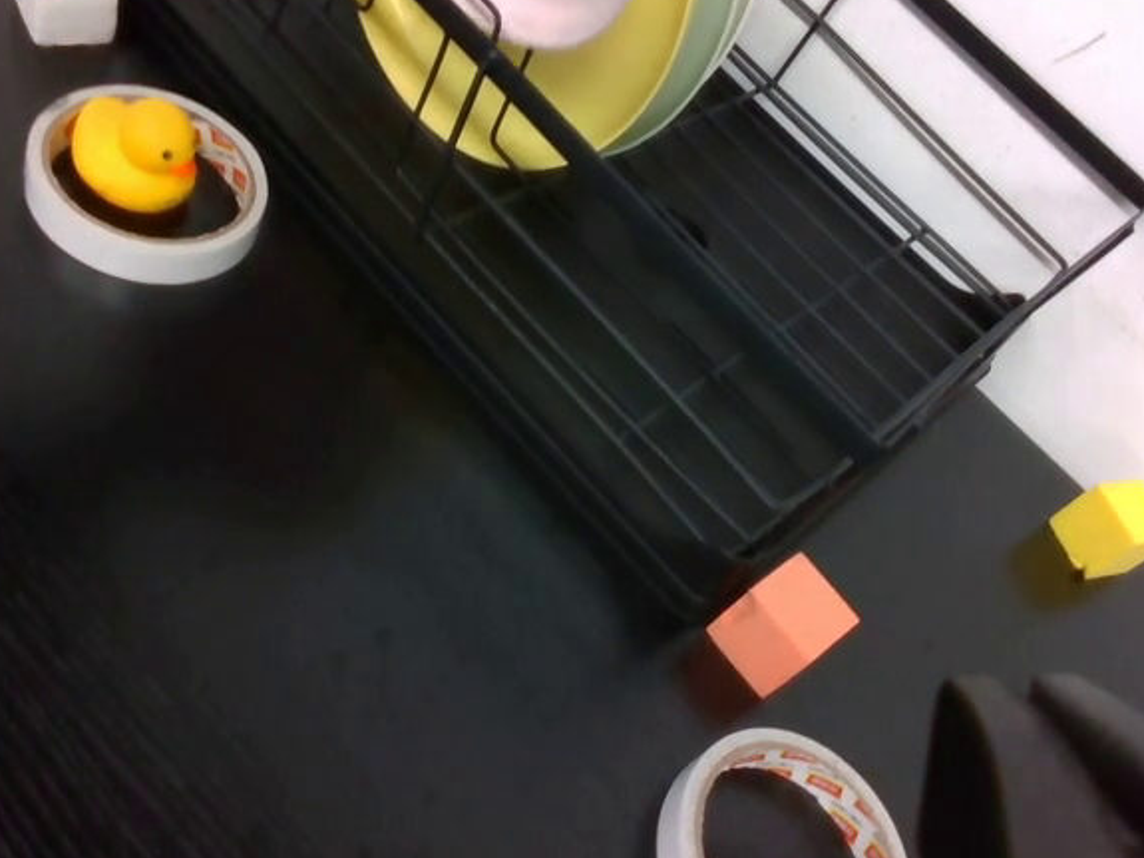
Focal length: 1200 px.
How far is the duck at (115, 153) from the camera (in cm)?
45.6
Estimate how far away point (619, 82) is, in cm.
51.2
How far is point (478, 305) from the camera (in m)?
0.521
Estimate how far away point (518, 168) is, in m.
0.557
